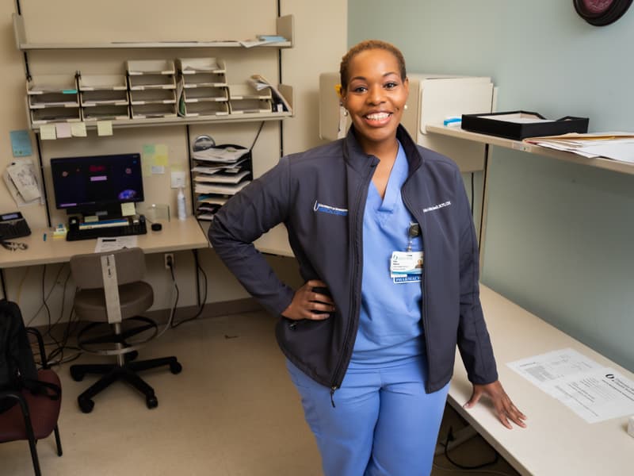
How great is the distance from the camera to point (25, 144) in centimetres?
340

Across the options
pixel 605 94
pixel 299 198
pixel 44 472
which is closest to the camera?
pixel 299 198

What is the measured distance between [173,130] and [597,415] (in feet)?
9.42

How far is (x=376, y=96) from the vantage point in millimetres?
1401

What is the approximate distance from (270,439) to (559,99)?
6.34ft

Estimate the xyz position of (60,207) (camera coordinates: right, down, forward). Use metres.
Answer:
(-1.48, -0.18, 3.36)

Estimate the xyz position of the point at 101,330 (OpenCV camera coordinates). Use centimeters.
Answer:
(-141, 60, 381)

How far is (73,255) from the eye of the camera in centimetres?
299

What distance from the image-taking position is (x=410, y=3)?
3008mm

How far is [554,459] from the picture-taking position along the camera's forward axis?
1.47 meters

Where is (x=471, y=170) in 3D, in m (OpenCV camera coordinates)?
(0.67, -0.30, 2.55)

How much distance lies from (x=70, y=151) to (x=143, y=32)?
0.83 metres

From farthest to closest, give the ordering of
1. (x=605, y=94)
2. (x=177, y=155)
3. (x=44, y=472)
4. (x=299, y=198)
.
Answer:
(x=177, y=155) → (x=44, y=472) → (x=605, y=94) → (x=299, y=198)

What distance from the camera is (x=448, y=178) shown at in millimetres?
1504

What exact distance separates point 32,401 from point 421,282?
175cm

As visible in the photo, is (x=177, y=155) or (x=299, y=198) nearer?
(x=299, y=198)

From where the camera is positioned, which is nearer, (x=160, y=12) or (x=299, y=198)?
(x=299, y=198)

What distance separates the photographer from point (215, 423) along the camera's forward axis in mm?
2900

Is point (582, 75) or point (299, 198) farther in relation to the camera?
point (582, 75)

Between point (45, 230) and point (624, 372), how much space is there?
3.10 m

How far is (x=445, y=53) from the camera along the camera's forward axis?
9.06 ft

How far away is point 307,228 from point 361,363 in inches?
14.5

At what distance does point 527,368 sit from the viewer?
6.25 feet
